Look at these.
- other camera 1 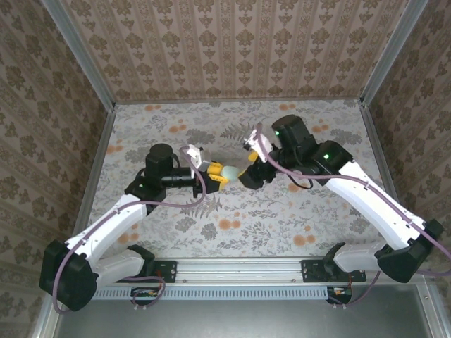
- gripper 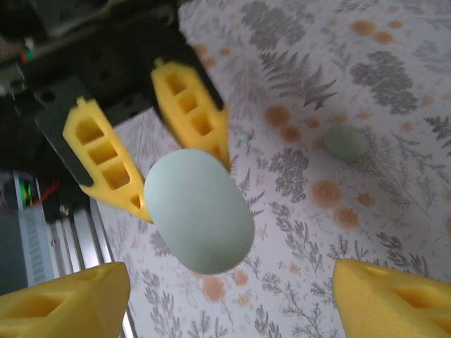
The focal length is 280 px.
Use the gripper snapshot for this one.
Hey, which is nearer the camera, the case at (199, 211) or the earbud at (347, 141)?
case
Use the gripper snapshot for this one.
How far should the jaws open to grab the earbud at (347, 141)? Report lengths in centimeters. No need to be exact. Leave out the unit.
6
